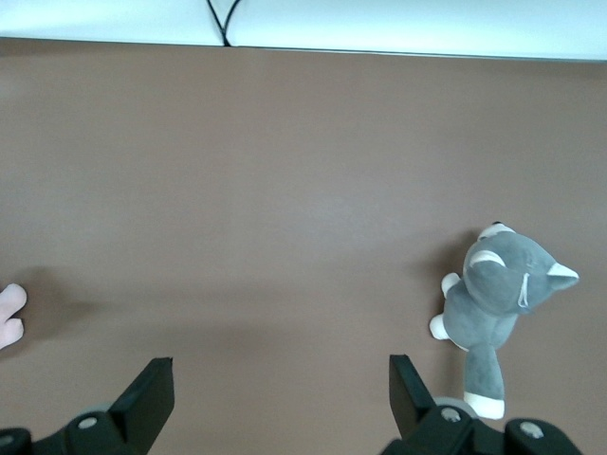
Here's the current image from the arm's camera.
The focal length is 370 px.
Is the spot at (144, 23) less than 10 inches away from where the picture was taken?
no
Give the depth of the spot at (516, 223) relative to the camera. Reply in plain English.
It's 24.6 inches away.
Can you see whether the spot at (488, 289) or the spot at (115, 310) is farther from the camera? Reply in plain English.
My answer is the spot at (115, 310).
